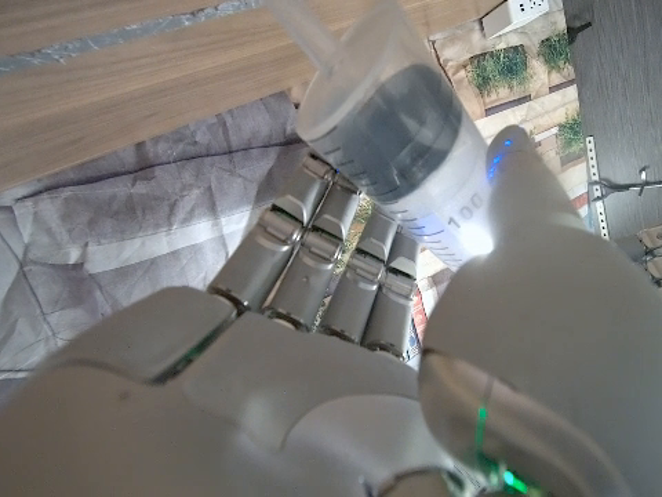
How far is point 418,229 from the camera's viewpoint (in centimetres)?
11.8

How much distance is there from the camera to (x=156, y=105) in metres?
0.383

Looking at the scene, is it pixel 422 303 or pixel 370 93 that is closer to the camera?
pixel 370 93

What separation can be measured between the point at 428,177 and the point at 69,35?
0.260 meters

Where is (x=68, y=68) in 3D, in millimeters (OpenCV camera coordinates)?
(-194, -124, 254)

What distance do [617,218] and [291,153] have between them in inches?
78.85

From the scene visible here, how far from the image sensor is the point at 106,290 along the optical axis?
46.9 centimetres

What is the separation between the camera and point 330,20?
1.214ft

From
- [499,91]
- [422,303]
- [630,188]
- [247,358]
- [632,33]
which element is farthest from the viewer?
[630,188]

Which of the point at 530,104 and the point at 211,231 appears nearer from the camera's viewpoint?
the point at 211,231

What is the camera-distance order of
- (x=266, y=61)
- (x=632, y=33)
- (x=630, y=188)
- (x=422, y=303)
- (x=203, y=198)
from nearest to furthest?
1. (x=266, y=61)
2. (x=203, y=198)
3. (x=422, y=303)
4. (x=632, y=33)
5. (x=630, y=188)

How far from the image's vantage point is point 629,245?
0.201m

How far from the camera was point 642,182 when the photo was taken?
1470 millimetres

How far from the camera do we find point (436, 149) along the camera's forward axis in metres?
0.096

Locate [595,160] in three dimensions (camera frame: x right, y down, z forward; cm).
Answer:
(149.7, -45.7, 162.7)

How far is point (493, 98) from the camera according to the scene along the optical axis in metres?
0.705

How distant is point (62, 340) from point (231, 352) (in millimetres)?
524

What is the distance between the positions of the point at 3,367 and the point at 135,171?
28.7 cm

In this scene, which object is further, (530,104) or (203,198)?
(530,104)

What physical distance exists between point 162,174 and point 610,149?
2086 mm

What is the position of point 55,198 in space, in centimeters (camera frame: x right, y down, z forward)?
(-36.5, -6.1, 45.1)

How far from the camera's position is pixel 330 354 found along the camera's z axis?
0.230 ft
